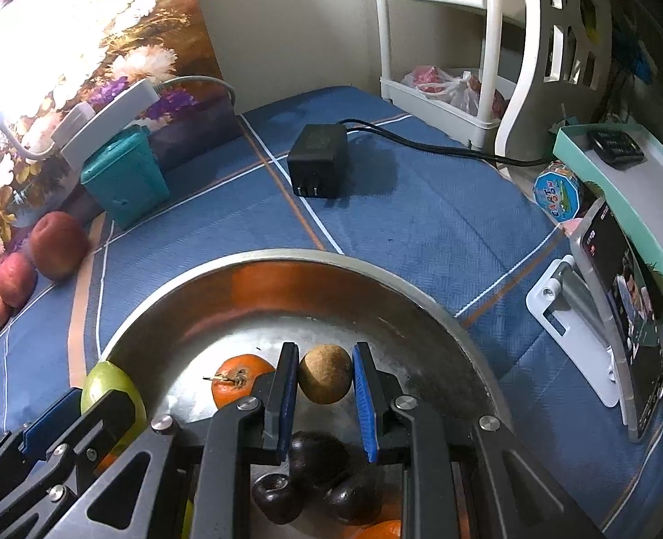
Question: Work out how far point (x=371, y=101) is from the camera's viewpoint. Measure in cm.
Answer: approx. 34.1 centimeters

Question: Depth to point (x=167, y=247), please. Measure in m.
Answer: approx. 0.210 meters

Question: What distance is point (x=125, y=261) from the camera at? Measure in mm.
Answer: approx. 207 millimeters

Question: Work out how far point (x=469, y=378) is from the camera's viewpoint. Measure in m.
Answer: approx. 0.110 meters

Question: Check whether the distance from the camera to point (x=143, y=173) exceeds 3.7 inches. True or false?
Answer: true

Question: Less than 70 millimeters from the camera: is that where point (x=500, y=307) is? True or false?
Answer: false

